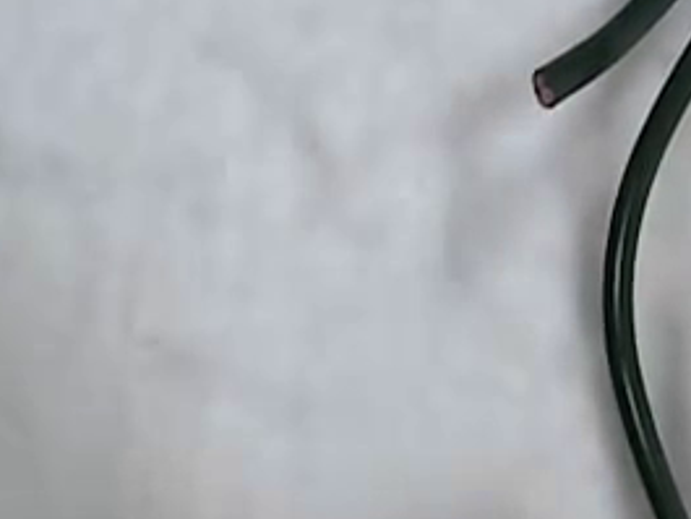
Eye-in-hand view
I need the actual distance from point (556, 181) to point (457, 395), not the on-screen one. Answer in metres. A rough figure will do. roughly 0.03 m
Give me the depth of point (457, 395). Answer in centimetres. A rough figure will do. Looks like 16 cm.
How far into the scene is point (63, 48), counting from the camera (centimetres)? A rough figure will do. The depth is 19 cm.
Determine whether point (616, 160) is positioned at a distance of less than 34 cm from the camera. yep
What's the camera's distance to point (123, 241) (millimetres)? Its depth is about 176 mm.
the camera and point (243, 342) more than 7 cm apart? yep
